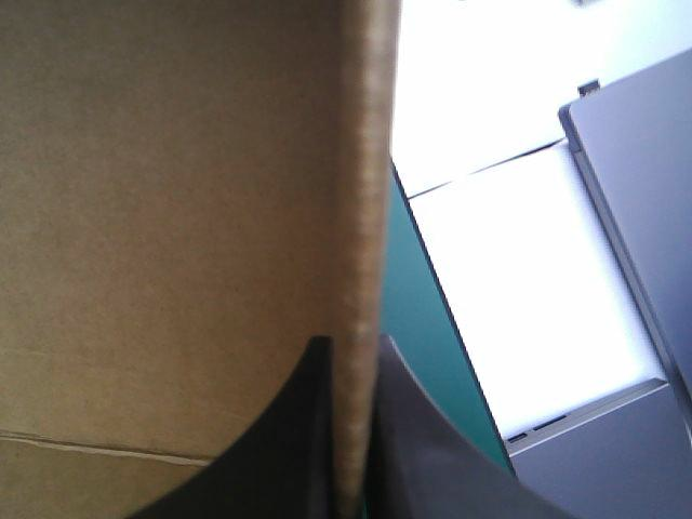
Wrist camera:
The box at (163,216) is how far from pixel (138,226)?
0.010 m
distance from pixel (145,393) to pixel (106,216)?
0.067 m
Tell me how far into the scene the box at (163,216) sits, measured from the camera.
0.179 m
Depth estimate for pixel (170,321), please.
0.189 m
